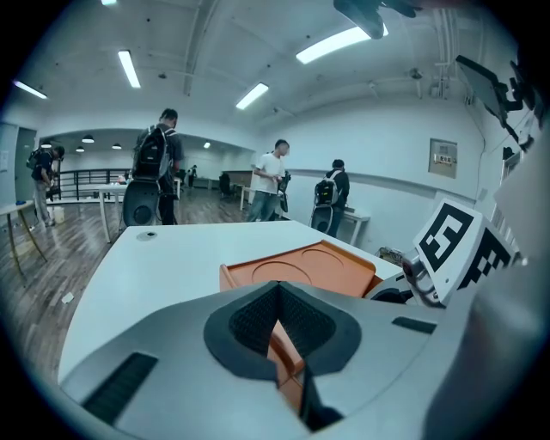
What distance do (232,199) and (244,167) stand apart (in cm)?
145.4

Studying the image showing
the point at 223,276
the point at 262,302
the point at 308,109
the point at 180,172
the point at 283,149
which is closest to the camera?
the point at 262,302

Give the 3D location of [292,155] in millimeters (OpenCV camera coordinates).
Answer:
(414, -1680, 3287)

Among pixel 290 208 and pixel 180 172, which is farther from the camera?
pixel 180 172

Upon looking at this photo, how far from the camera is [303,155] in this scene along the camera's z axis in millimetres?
3024

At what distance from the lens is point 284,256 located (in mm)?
223

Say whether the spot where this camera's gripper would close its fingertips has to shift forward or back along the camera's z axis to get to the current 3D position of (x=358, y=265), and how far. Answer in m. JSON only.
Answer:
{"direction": "forward", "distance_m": 0.115}

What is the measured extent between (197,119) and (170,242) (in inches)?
176.10

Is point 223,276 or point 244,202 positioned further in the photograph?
point 244,202

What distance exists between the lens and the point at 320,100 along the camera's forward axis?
231.8 cm

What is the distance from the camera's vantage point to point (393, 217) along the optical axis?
1761 millimetres

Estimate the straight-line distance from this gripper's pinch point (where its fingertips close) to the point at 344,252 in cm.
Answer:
20.1

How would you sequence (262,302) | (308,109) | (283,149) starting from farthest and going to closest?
1. (308,109)
2. (283,149)
3. (262,302)

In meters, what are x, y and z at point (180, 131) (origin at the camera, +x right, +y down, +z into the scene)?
(-2.771, -2.521, 2.820)

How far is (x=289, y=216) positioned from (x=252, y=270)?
3.429 meters

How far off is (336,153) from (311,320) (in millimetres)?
2991

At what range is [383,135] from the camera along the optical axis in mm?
1667

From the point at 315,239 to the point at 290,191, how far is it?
303.4 cm

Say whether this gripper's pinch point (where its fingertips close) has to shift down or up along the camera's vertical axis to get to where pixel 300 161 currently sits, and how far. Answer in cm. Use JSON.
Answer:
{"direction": "up", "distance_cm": 150.6}

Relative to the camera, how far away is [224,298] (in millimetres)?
71

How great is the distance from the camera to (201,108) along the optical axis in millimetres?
2830

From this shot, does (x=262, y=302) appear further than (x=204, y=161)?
No

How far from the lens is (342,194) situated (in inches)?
68.76

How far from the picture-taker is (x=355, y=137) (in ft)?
6.771

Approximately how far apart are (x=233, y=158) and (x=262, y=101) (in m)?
3.014

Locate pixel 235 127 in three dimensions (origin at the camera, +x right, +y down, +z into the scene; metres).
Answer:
(-1.350, -2.977, 3.654)

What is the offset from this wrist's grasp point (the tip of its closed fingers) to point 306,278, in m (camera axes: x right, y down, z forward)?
(0.034, 0.033, 0.066)
